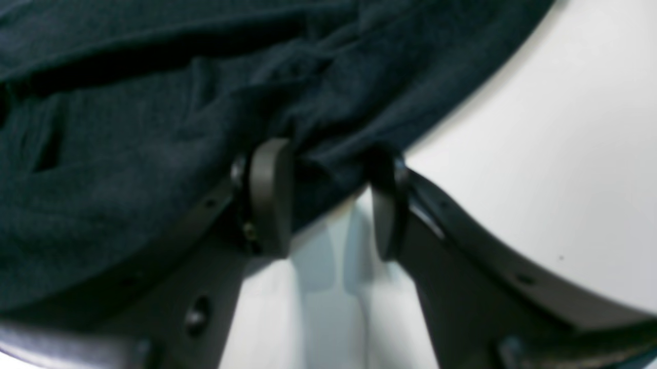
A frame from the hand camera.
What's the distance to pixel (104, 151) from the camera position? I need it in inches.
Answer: 4.8
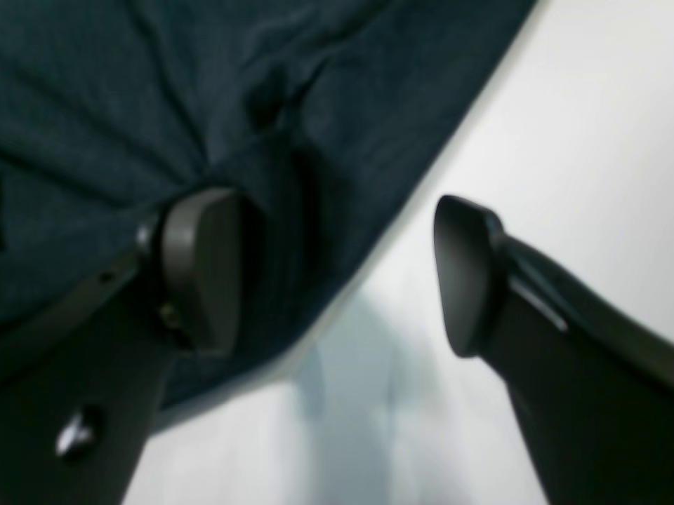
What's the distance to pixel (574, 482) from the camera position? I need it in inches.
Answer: 2.6
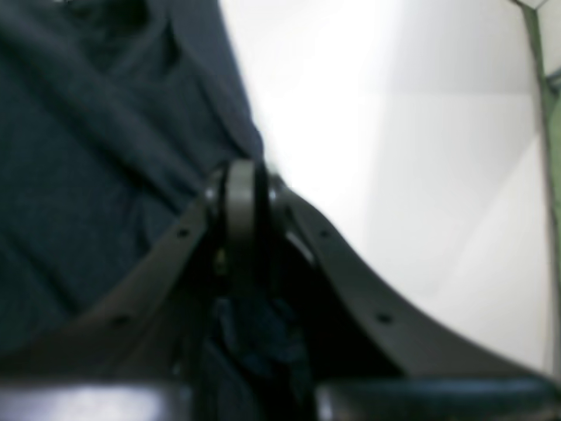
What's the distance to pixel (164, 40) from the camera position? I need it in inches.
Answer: 7.6
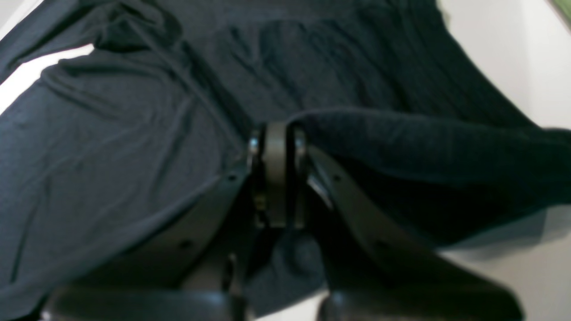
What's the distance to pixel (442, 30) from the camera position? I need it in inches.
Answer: 7.0
